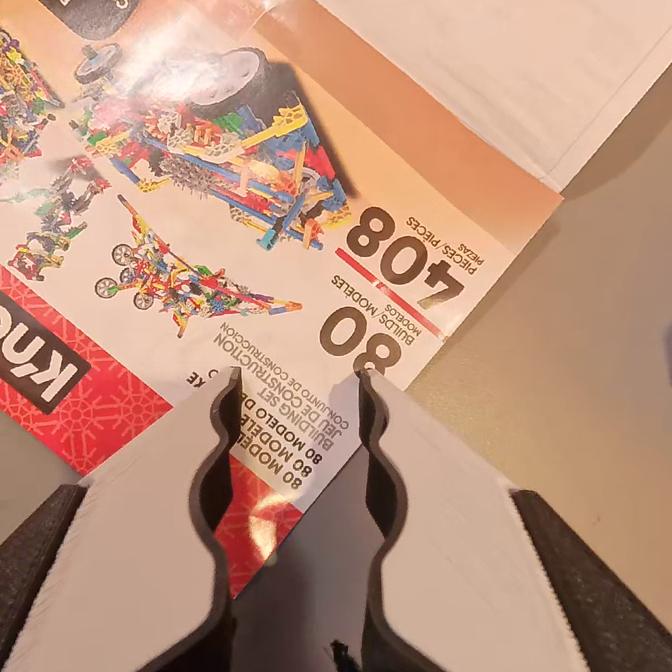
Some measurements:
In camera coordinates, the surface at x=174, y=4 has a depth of 17.3 centimeters.
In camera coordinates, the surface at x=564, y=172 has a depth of 17.3 centimeters.
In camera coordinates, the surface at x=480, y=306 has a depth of 16.4 centimeters.
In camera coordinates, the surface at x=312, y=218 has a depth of 16.4 centimeters.
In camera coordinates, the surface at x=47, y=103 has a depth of 16.5 centimeters.
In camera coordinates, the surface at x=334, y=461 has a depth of 14.9 centimeters.
